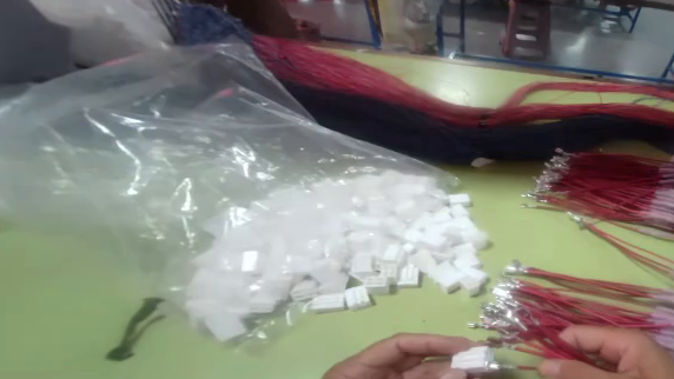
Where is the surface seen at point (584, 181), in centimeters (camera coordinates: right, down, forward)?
(30.7, -2.5, 44.2)

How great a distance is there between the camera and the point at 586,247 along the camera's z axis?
0.374 meters

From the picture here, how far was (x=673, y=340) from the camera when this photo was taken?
0.220m

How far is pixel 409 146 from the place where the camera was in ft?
2.012

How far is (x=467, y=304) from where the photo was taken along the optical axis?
35.4cm

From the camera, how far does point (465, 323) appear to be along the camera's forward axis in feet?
1.099

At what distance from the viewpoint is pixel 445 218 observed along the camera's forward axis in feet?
1.456

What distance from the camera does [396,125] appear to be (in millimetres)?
637

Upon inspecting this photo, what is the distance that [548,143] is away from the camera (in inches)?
21.08

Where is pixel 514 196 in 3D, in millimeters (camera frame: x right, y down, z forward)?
(214, 6, 473)

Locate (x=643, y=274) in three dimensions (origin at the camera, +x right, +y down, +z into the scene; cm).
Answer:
(31.4, 12.0, 31.8)

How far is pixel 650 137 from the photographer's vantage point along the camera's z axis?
0.501 metres

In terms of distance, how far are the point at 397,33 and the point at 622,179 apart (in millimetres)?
2019
